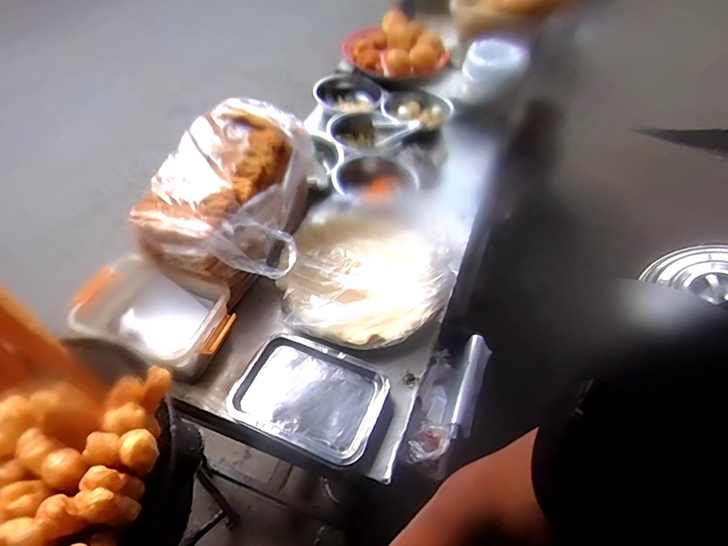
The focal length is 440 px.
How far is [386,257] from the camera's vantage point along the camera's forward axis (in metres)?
1.017

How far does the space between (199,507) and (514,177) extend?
1.293 meters

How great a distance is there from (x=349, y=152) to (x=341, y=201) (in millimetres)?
282

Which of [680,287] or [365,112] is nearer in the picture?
[680,287]

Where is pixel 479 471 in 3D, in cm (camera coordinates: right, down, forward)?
(9.8, 16.7, 37.4)

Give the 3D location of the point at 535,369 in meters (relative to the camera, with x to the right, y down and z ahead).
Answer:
(0.559, 0.314, 1.445)

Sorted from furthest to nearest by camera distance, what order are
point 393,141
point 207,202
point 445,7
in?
point 445,7
point 393,141
point 207,202

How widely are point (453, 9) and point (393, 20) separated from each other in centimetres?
30.7

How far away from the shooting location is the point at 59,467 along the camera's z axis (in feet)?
1.403

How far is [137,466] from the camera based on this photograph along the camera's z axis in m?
0.472

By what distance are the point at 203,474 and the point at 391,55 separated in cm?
141.1

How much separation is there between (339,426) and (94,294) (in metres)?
0.537

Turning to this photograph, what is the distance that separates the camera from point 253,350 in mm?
914

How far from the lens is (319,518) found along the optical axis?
1.296 meters

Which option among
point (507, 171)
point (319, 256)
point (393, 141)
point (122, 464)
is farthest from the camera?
point (393, 141)

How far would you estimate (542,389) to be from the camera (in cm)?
144.0

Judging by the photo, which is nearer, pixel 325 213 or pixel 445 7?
pixel 325 213

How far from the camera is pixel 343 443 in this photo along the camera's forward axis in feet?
2.398

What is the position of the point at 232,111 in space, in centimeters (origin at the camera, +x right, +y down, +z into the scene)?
(-27.6, -33.9, 93.2)

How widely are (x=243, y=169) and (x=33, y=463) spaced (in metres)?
0.588

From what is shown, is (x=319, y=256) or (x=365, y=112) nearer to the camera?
(x=319, y=256)

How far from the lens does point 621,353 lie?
1482 millimetres

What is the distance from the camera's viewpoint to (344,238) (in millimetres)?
1127
